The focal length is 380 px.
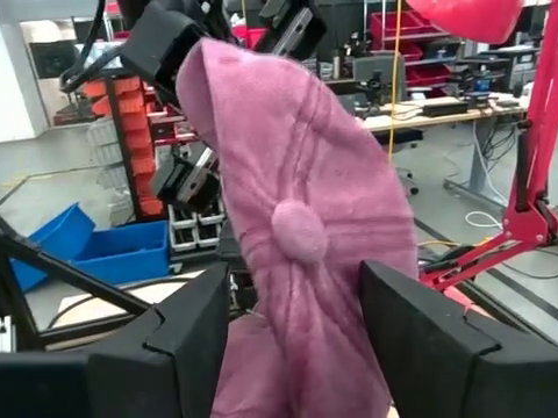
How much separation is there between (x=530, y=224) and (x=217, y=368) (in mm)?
413

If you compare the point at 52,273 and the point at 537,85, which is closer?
the point at 537,85

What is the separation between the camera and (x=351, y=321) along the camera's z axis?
109 mm

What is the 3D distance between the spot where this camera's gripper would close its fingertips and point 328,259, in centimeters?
1.1

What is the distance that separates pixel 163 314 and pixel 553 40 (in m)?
0.409

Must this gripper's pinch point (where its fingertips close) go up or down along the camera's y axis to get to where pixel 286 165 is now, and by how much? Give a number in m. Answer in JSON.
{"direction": "up", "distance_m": 0.032}

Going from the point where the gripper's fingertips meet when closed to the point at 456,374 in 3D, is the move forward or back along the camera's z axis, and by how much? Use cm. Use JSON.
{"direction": "back", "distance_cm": 4.5}

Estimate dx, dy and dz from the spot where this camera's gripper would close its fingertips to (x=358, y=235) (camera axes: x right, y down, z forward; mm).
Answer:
(19, -12, 4)

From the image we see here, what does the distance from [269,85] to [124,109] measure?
2539mm

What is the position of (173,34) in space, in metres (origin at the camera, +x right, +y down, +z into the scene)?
(-0.065, -0.107, 0.227)

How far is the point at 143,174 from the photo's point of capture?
99.79 inches

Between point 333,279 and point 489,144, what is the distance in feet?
10.849

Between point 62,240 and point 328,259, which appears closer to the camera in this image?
point 328,259

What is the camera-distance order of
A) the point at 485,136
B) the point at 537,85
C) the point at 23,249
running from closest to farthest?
1. the point at 537,85
2. the point at 23,249
3. the point at 485,136

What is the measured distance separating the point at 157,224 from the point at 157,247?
0.510ft

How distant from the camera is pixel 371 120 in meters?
2.475

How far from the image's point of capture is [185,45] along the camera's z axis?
0.772 ft

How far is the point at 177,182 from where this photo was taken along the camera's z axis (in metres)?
0.288

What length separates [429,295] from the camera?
0.265ft

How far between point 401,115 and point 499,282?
3.949ft

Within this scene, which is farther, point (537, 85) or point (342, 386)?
point (537, 85)

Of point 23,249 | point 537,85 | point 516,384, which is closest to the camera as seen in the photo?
point 516,384

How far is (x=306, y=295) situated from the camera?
4.17 inches

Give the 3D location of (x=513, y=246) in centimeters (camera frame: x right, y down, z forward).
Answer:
(25.7, 4.2, 42.6)

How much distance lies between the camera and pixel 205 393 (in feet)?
0.245

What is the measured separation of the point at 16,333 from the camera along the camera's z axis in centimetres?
53.5

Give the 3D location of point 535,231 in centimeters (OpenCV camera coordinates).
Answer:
(26.0, 2.3, 39.4)
